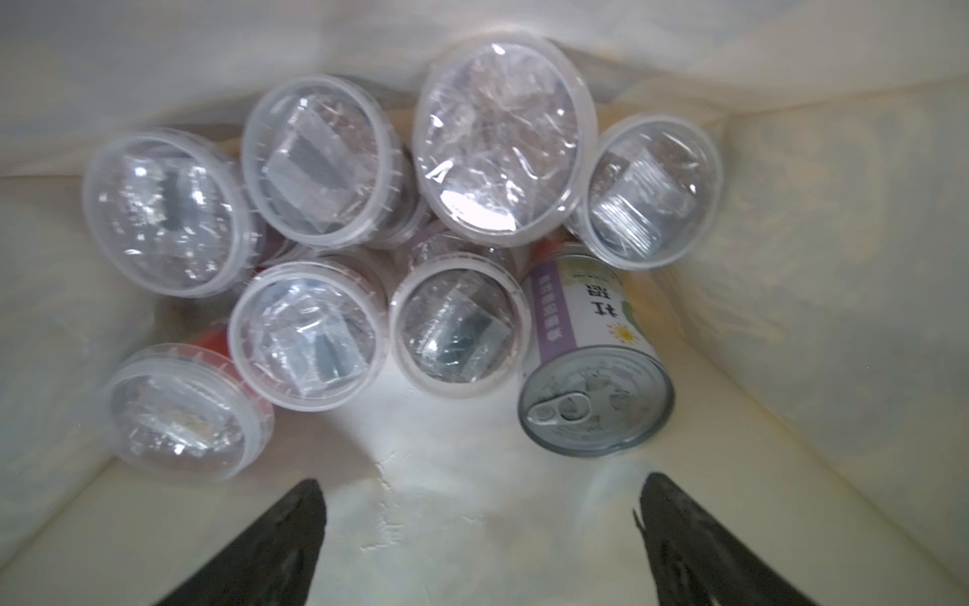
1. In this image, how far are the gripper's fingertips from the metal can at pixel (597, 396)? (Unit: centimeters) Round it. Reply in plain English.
Around 8 centimeters to the metal can at pixel (597, 396).
